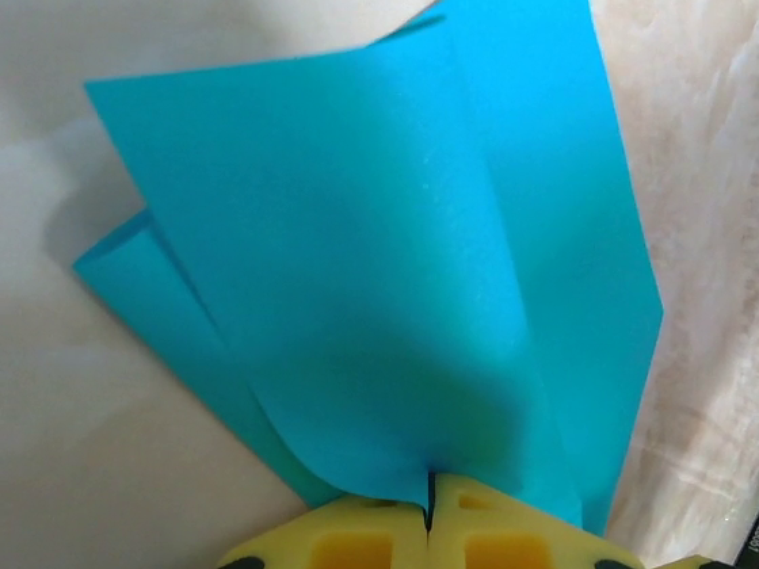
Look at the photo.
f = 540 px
I need to move sideways to line up with the thin turquoise-blue paper sheet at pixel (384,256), and the move is 0.6 cm to the left.
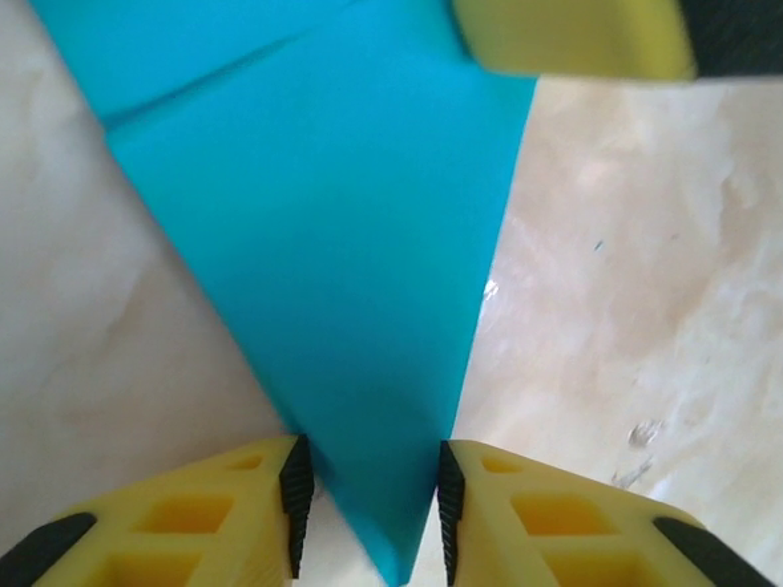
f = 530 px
I need to move sideways to line up with the thin turquoise-blue paper sheet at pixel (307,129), and the move is 1.1 cm to the left.
